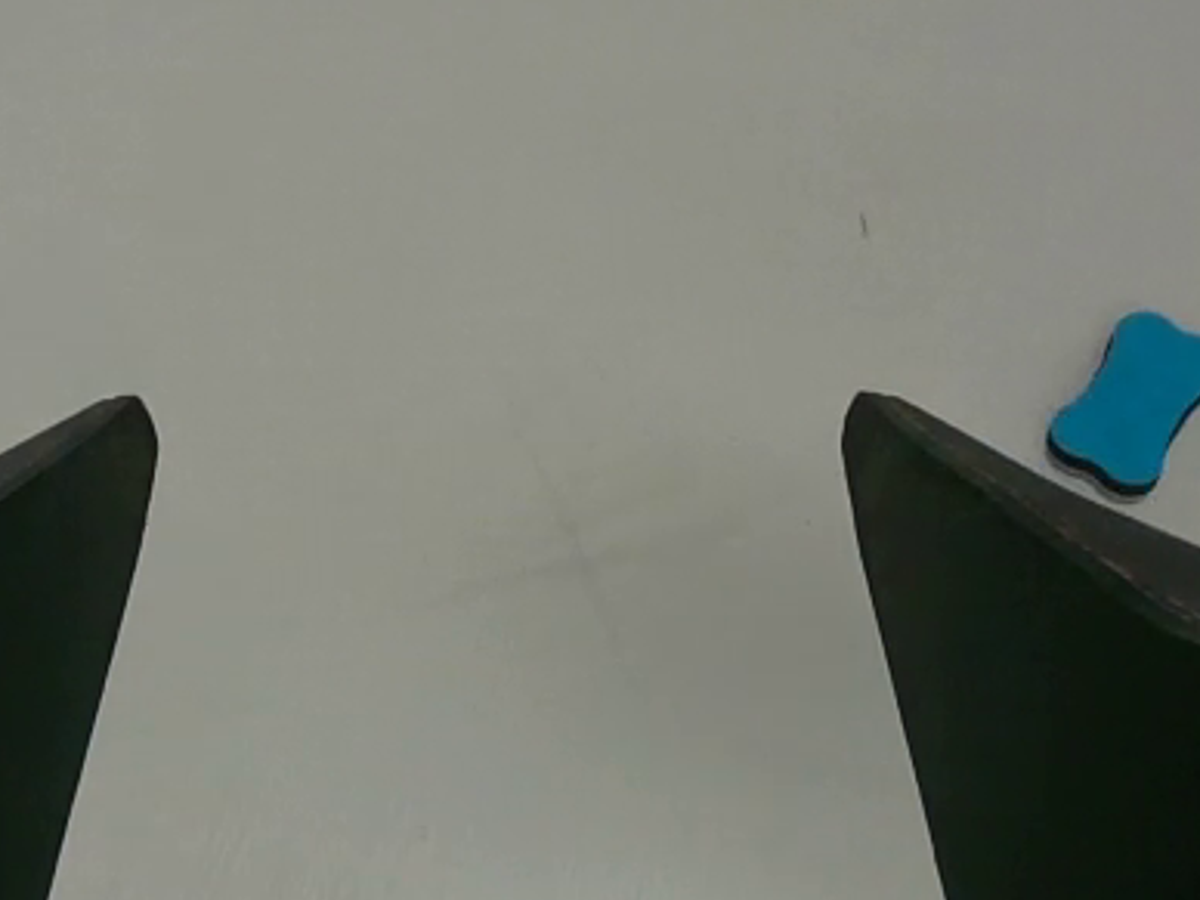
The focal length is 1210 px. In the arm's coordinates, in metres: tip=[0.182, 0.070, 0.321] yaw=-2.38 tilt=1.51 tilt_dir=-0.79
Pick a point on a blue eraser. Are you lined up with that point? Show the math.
Blue eraser: at (1158, 375)
Where the gripper would land if it went straight down: (682, 885)
Offset right in the image ≈ 0.192 m
Offset up in the image ≈ 0.164 m
Image right, in the arm's axes = (cos(yaw), sin(yaw)) = (cos(-2.38), sin(-2.38)) = (-0.724, -0.690)
Image up, in the arm's axes = (-sin(yaw), cos(yaw)) = (0.690, -0.724)
Move = offset right × image right + offset up × image up = 0.192 × (-0.724, -0.690) + 0.164 × (0.690, -0.724) = (-0.026, -0.251) m
Target = tip + move = (0.182, 0.070) + (-0.026, -0.251) = (0.156, -0.181) m
Distance to move = √((-0.026)² + (-0.251)²) = 0.252 m
Lined up (within 0.02 m)? 0.252 ≥ 0.02, so no
